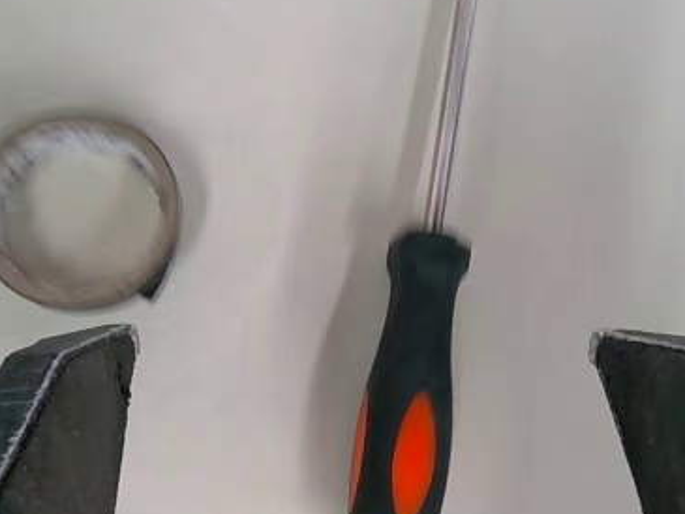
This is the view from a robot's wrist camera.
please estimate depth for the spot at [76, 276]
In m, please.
0.20 m
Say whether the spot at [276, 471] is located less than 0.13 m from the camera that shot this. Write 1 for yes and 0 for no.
0
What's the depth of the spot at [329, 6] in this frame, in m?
0.23 m
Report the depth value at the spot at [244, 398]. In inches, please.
8 in
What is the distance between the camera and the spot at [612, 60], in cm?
25 cm
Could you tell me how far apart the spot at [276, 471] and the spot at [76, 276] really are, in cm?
8 cm
